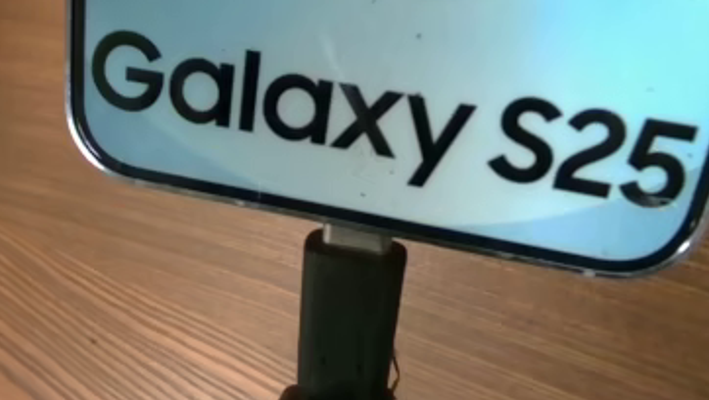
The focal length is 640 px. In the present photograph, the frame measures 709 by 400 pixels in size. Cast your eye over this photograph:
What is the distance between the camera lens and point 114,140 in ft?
0.232

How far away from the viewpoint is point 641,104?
0.059 metres

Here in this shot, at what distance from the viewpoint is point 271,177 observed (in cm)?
6.9

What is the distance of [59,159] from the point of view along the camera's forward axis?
0.486m

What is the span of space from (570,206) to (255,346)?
34.5cm

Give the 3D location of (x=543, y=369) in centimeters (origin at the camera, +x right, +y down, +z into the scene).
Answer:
(9.1, 8.1, 30.9)

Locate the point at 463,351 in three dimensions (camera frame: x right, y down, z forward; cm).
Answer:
(5.5, 7.7, 32.8)

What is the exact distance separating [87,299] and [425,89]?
1.480 ft

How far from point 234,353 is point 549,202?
355 mm

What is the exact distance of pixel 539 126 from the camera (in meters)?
0.062

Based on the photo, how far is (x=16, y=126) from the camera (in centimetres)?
51.7

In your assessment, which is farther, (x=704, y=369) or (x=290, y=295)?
(x=290, y=295)

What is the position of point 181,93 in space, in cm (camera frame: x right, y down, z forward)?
(-1.9, -1.2, 6.8)

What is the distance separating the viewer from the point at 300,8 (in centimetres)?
6.3

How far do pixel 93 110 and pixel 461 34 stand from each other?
4.1 cm

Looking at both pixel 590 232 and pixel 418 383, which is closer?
pixel 590 232

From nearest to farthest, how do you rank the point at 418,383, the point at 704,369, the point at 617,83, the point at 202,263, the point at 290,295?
1. the point at 617,83
2. the point at 704,369
3. the point at 418,383
4. the point at 290,295
5. the point at 202,263

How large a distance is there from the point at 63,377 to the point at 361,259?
0.458 m

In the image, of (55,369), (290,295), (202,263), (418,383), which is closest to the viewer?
(418,383)

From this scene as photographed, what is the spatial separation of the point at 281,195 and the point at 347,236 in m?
0.011

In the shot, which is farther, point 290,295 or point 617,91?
point 290,295

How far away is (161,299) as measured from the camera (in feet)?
1.394

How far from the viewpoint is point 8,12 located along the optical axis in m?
0.538
